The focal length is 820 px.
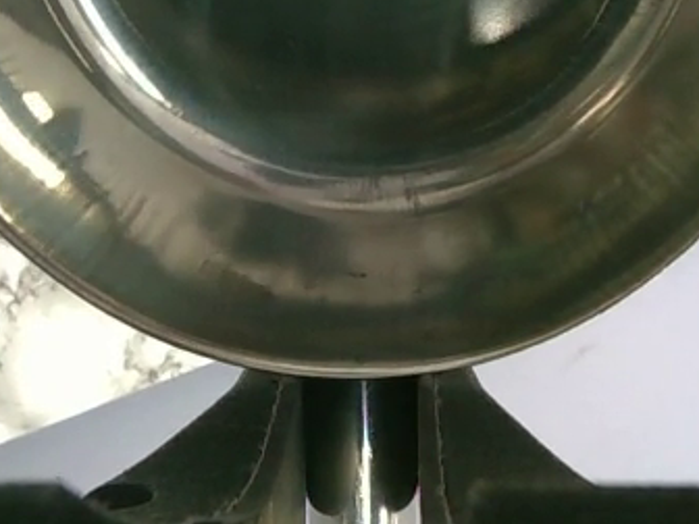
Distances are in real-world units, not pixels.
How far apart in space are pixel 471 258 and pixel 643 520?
0.273 ft

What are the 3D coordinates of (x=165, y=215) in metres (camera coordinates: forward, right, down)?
(0.116, -0.026, -0.007)

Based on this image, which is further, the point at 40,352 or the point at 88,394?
the point at 88,394

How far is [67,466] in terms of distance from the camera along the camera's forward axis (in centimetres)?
51.0

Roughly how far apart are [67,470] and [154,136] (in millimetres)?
439

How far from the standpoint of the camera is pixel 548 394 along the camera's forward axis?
22.63 inches

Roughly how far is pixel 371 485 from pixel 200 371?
41.8 cm

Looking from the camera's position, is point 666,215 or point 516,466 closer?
point 516,466

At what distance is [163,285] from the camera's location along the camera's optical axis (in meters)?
0.11

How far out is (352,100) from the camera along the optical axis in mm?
126

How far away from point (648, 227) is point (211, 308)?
6.1 cm

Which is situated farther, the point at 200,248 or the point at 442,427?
the point at 200,248

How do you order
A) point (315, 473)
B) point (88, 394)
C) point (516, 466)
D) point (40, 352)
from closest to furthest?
1. point (516, 466)
2. point (315, 473)
3. point (40, 352)
4. point (88, 394)

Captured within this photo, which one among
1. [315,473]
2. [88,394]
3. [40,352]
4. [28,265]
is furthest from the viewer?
[88,394]

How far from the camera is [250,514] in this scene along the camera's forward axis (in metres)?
0.07

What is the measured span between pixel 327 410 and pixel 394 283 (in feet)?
0.06

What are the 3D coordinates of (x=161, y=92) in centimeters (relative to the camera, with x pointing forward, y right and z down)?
(12.2, -2.8, -2.5)

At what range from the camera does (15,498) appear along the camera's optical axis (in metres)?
0.04

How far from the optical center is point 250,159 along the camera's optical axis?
125 mm

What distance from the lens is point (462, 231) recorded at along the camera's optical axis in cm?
11.9

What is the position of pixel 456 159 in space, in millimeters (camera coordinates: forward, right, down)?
(126, 17, -16)

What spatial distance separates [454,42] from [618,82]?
0.03 metres

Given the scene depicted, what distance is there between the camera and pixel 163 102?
0.402 feet
